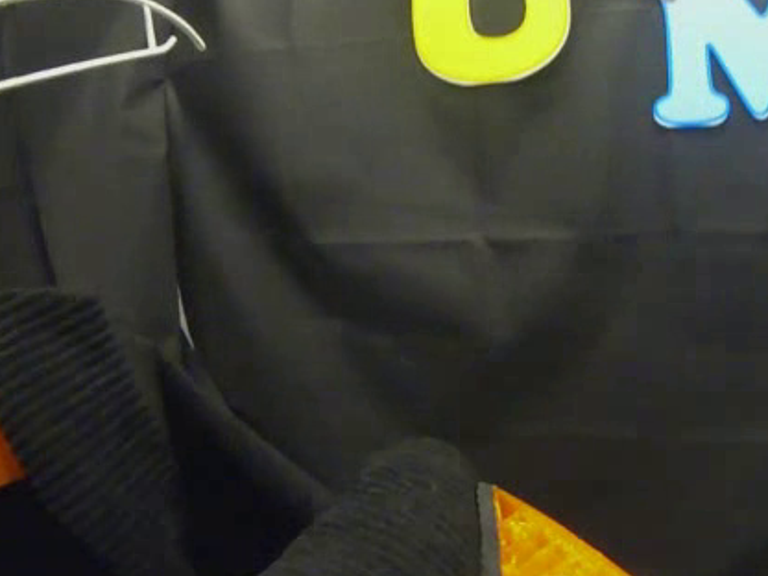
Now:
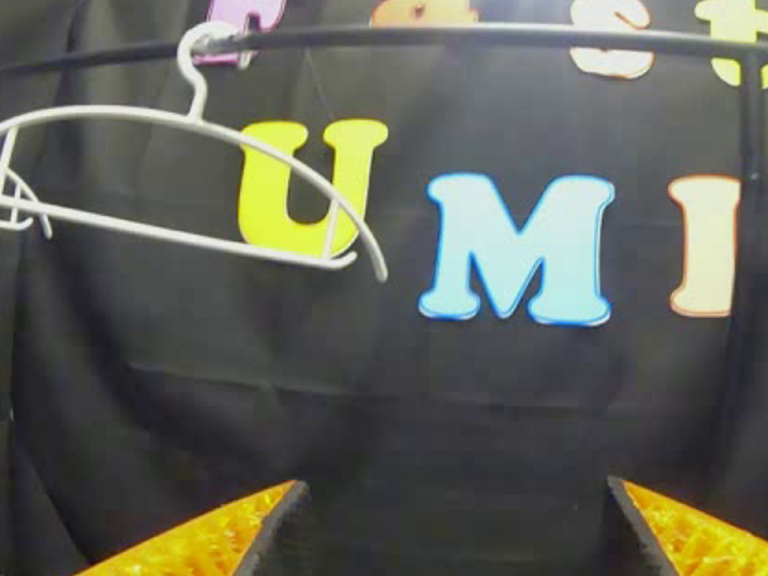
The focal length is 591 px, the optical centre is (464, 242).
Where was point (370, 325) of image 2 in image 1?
[597, 147]
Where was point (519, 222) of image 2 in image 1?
[759, 4]
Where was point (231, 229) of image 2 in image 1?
[410, 60]
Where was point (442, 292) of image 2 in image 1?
[680, 96]
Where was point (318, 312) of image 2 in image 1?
[531, 140]
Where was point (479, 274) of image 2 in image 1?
[722, 69]
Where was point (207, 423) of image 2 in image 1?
[411, 298]
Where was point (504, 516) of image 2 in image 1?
out of view
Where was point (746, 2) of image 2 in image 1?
out of view
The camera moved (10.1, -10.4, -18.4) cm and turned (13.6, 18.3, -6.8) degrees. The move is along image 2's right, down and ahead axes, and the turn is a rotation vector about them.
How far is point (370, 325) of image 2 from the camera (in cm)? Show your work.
Match in image 1: (597, 147)
Lens distortion: too large to triangulate
Depth ≈ 100.7 cm
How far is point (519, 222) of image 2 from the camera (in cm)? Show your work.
Match in image 1: (759, 4)
Lens distortion: too large to triangulate
Depth ≈ 104.6 cm
